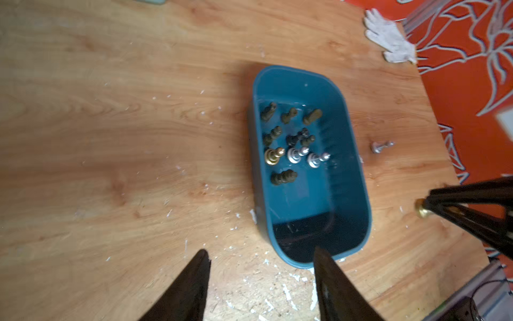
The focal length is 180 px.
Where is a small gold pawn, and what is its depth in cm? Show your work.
Location: (316, 114)
Opposite edges: (303, 122), (321, 110)
Size in the image = sqrt((321 - 303)^2 + (122 - 110)^2) = 22 px
True size ≈ 3.6 cm
Distance = focal length * true size / size in the image = 180 * 3.6 / 22 = 29.5 cm
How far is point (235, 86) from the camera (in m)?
0.297
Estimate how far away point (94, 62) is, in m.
0.225
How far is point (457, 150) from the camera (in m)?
0.547
